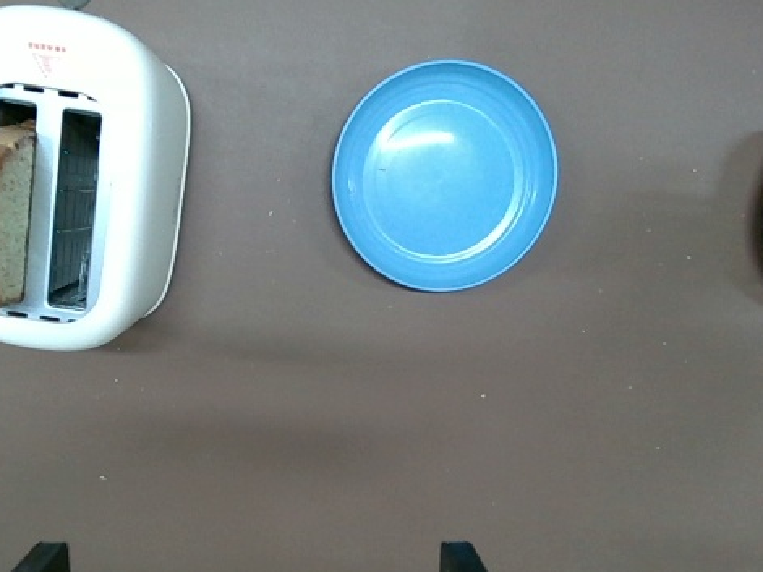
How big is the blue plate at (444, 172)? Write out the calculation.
Actual span ≈ 19.9 cm
Edge pixels: (444, 60), (444, 290)
Span in pixels = 290 - 60 = 230 px
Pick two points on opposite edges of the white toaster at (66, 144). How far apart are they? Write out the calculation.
Actual span ≈ 21.5 cm
Edge pixels: (45, 349), (81, 14)
Span in pixels = sqrt((81 - 45)^2 + (349 - 14)^2) = 337 px
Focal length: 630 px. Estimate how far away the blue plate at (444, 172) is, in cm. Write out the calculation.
Distance = focal length * actual span / span in pixels = 630 * 19.9 / 230 = 54.5 cm
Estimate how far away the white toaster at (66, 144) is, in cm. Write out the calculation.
Distance = focal length * actual span / span in pixels = 630 * 21.5 / 337 = 40.2 cm
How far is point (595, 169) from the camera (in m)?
0.576
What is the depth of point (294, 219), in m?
0.572
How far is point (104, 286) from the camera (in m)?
0.414
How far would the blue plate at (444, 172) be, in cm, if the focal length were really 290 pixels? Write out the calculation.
Distance = focal length * actual span / span in pixels = 290 * 19.9 / 230 = 25.1 cm
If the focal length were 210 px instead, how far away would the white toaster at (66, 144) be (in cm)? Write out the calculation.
Distance = focal length * actual span / span in pixels = 210 * 21.5 / 337 = 13.4 cm
